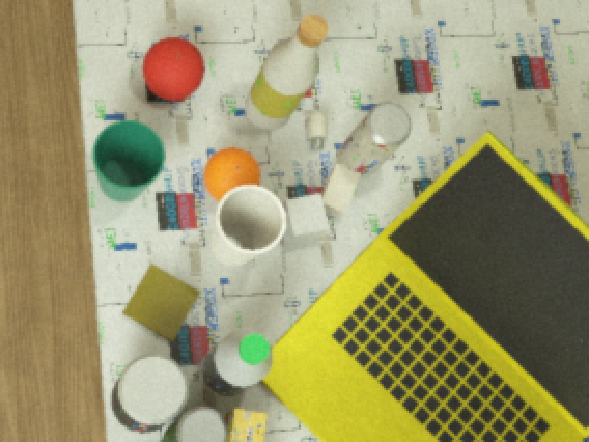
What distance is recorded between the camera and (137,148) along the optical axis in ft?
4.301

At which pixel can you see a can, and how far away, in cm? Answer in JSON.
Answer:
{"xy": [150, 393], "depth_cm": 116.7}

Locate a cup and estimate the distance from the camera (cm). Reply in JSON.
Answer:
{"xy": [247, 225], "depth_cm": 134.1}

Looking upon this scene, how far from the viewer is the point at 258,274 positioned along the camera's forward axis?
52.86 inches

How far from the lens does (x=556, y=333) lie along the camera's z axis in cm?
131.7

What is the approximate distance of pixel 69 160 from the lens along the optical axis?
2259mm

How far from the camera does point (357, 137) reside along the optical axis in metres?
1.316

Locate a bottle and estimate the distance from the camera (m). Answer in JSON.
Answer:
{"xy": [237, 362], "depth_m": 1.160}

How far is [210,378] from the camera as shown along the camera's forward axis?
124.7 centimetres

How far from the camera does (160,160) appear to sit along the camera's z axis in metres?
1.267
